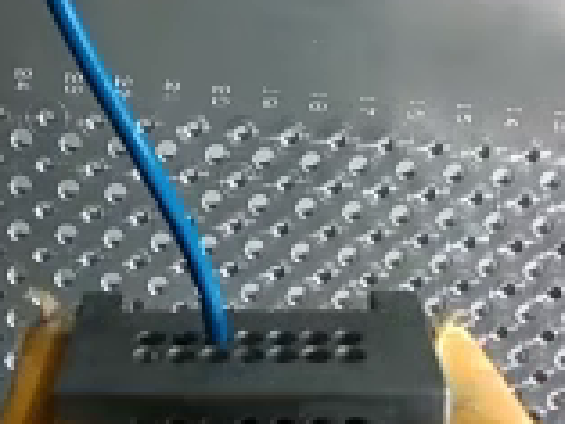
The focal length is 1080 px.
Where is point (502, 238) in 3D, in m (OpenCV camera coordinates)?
(0.093, 0.011, 0.464)

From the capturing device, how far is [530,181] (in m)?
0.457

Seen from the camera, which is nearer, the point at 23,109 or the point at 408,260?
the point at 23,109

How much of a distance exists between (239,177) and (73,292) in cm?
8.7

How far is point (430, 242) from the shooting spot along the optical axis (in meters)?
0.463

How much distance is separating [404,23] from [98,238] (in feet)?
0.507

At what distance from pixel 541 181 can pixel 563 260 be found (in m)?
0.037

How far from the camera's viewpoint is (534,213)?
0.462 m

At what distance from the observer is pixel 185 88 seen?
43.7cm

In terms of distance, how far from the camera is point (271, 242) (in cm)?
45.9

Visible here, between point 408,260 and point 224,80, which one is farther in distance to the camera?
point 408,260

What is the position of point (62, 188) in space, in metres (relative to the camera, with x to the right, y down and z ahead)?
(-0.092, -0.010, 0.449)

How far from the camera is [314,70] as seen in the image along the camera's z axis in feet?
1.436

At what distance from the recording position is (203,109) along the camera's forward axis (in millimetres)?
440

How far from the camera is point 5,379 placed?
47.1 centimetres

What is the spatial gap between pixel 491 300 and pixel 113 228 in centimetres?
16.6

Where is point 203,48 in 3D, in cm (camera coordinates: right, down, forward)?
(-3.2, -6.6, 43.2)

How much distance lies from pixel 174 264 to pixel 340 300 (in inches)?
2.90

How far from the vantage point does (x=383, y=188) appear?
1.504ft

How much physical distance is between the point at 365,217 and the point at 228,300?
0.226 ft
